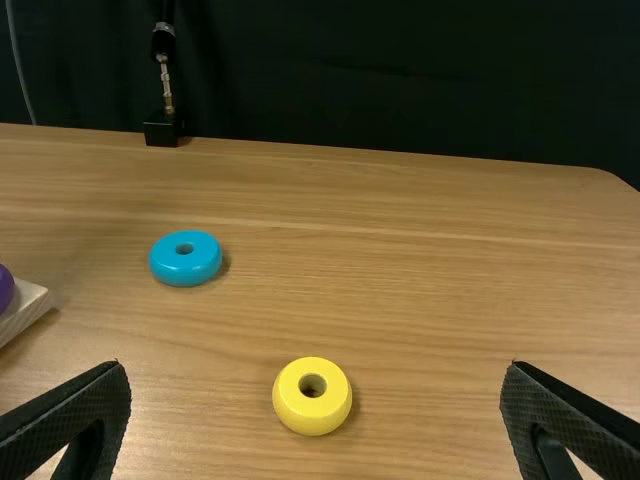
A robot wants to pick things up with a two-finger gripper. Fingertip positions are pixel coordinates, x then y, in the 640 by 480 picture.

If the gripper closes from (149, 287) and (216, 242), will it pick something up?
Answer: Yes

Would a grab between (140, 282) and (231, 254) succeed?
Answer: Yes

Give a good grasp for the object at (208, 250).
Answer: [[137, 271], [233, 256]]

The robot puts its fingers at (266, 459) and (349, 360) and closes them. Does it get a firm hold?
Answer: Yes

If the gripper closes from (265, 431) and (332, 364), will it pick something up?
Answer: Yes

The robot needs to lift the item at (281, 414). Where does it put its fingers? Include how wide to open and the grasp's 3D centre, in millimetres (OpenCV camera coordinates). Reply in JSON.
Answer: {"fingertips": [[256, 395], [366, 410]], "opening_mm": 70, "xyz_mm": [-2, 102, 244]}

